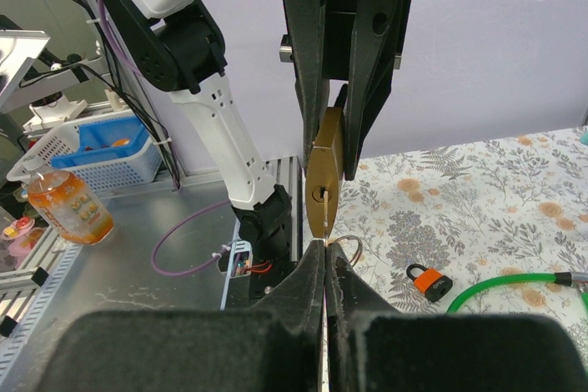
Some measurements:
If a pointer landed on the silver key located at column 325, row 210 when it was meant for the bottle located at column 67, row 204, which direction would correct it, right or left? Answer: left
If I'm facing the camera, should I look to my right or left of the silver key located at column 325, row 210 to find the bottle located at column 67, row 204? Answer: right
